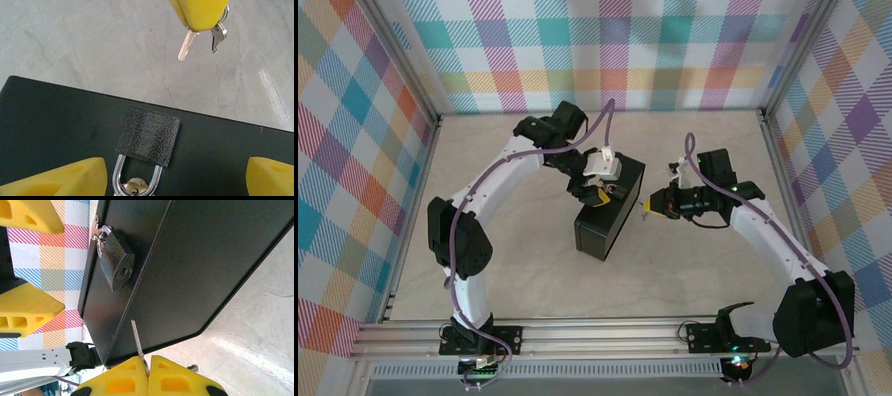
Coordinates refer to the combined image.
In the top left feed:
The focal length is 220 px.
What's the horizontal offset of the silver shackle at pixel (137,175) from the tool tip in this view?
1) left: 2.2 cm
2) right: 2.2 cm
1
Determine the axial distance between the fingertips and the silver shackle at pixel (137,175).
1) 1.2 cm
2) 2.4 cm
2
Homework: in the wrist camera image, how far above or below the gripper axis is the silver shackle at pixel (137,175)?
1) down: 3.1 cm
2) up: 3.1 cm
1
